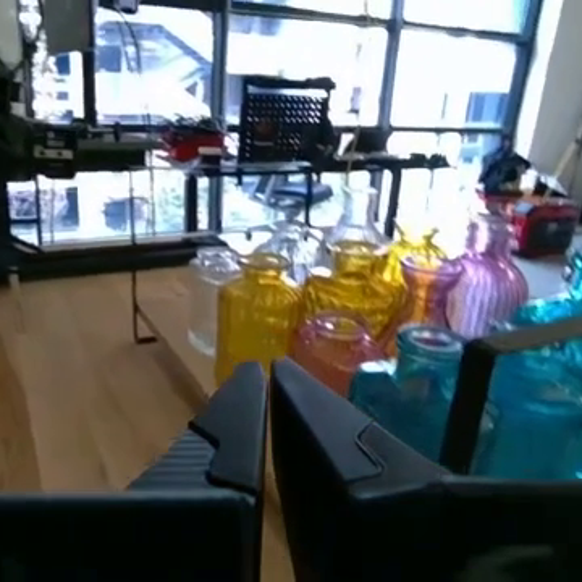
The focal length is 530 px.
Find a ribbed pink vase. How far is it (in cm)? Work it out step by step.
Location: (489, 293)
Endpoints: (463, 271), (527, 288)
Size in pixels = √((527 − 463)² + (288 − 271)²) = 66 px
Real size ≈ 3.9 cm
Depth = focal length × real size ÷ size in pixels = 530 × 3.9 ÷ 66 = 31.3 cm
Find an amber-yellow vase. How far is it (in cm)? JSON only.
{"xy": [259, 298], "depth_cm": 34.9}
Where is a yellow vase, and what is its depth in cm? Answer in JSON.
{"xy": [345, 290], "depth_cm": 37.9}
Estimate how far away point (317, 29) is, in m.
3.714
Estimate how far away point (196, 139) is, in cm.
276.5
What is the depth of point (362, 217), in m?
0.469
